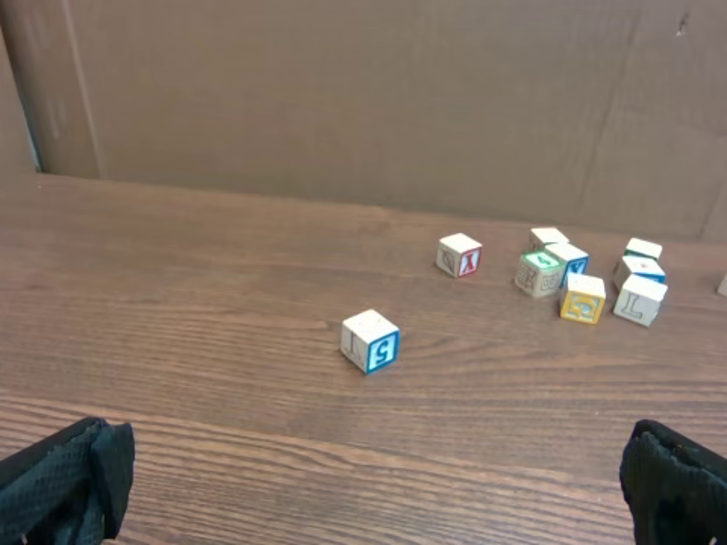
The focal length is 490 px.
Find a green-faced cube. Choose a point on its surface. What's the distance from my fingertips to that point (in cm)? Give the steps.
Where the fingertips would meet: pixel (354, 447), depth ≈ 9.5 cm
Green-faced cube: pixel (541, 267), depth ≈ 44.3 cm
Ahead = object depth - fingertip depth = 44.3 - 9.5 = 34.8 cm
Right of the fingertips ≈ 16.5 cm
Down from the fingertips ≈ -3.9 cm
Distance = √(ahead² + right² + down²) = √(34.8² + 16.5² + (-3.9)²) = 38.7 cm
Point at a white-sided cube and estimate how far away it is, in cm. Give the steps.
Pixel: (368, 333)
Edges: (348, 317), (392, 361)
Apparent size = √((392 - 348)² + (361 - 317)²) = 62 px
Real size ≈ 4.5 cm
Depth = focal length × real size / apparent size = 490 × 4.5 / 62 = 35.6 cm
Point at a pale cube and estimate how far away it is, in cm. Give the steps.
Pixel: (459, 250)
Edges: (458, 233), (458, 276)
Apparent size = 276 - 233 = 43 px
Real size ≈ 4.2 cm
Depth = focal length × real size / apparent size = 490 × 4.2 / 43 = 47.9 cm
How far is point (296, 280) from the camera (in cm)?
46.2
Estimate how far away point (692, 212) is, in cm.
57.1
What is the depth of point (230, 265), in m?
0.481
